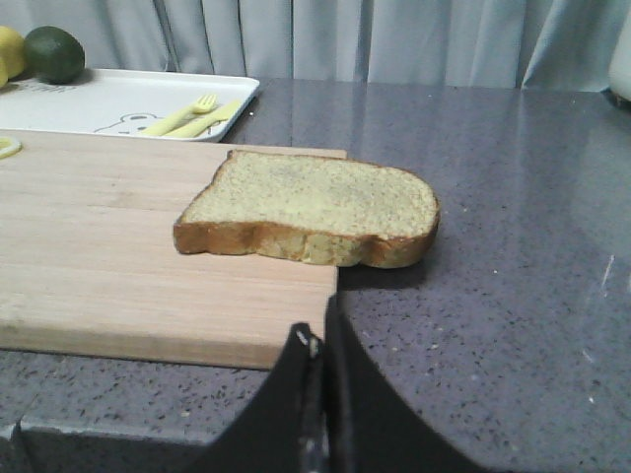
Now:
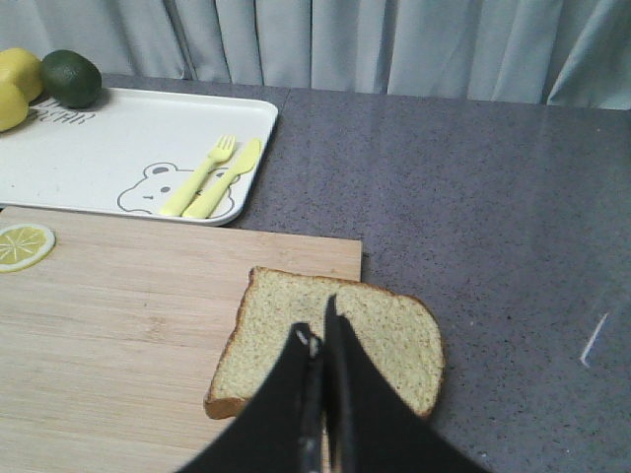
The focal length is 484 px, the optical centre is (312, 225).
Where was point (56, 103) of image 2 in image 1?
[37, 81]
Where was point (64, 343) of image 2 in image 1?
[19, 207]
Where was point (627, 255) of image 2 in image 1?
[618, 170]
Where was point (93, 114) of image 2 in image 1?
[73, 87]
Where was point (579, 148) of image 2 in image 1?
[557, 111]
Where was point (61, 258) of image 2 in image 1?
[25, 157]
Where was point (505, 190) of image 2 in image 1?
[488, 133]
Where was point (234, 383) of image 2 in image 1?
[207, 214]
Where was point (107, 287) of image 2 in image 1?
[73, 174]
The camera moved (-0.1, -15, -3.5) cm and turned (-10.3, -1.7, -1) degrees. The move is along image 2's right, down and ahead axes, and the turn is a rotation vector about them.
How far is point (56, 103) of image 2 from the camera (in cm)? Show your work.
In image 1: (37, 81)
Lens distortion: small
With the camera's turn undone = (37, 81) rotated by (10.3, 1.7, 1) degrees = (40, -22)
Shift in y = -22 - 103 = -125 px
Pixels from centre = -22 - 225 = -247 px
Depth = (focal length * move down - pixels from centre * move ahead) / shift = (484 * (-15) - (-247) * (-3.5)) / (-125) = (-7260 - 864.5) / (-125) = -8124.5 / (-125) = 65.0 cm
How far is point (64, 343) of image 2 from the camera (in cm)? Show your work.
In image 1: (19, 207)
Lens distortion: small
With the camera's turn undone = (19, 207) rotated by (10.3, 1.7, 1) degrees = (33, 114)
Shift in y = 114 - 343 = -229 px
Pixels from centre = 114 - 225 = -111 px
Depth = (focal length * move down - pixels from centre * move ahead) / shift = (484 * (-15) - (-111) * (-3.5)) / (-229) = (-7260 - 388.5) / (-229) = -7648.5 / (-229) = 33.4 cm
